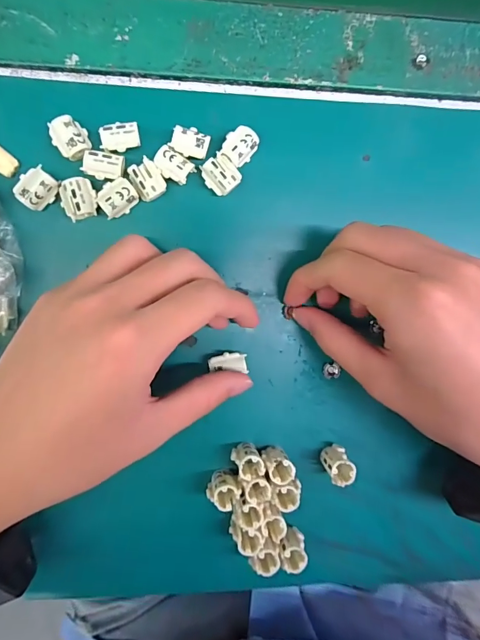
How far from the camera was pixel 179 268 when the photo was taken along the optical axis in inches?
7.88

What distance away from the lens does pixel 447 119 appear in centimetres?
26.1

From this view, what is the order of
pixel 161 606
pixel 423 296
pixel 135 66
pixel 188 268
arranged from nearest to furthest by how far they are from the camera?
pixel 423 296
pixel 188 268
pixel 135 66
pixel 161 606

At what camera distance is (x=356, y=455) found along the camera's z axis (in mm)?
275

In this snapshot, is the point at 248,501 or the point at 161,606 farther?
the point at 161,606

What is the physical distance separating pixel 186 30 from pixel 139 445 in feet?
0.778

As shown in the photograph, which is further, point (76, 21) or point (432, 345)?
point (76, 21)

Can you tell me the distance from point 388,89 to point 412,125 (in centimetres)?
2.8

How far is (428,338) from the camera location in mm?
178

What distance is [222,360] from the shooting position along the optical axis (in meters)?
0.242

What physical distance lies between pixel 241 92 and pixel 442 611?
503mm

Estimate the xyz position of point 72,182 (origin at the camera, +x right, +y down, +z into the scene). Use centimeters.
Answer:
(-9.5, -7.8, 21.6)

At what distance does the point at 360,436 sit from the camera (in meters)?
0.272

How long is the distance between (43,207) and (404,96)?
0.778ft

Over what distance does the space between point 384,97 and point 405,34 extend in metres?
0.043

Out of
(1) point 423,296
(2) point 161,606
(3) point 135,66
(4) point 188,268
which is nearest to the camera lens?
(1) point 423,296

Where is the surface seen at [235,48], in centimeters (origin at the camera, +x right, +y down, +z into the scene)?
(-0.3, -16.7, 23.2)

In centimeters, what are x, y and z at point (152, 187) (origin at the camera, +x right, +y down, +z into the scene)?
(-5.1, -7.7, 22.3)

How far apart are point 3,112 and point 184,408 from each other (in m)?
0.199

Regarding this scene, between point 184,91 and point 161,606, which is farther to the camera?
point 161,606

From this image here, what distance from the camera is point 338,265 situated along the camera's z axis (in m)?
0.205

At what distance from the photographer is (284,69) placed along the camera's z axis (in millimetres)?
237

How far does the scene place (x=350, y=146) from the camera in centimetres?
25.3
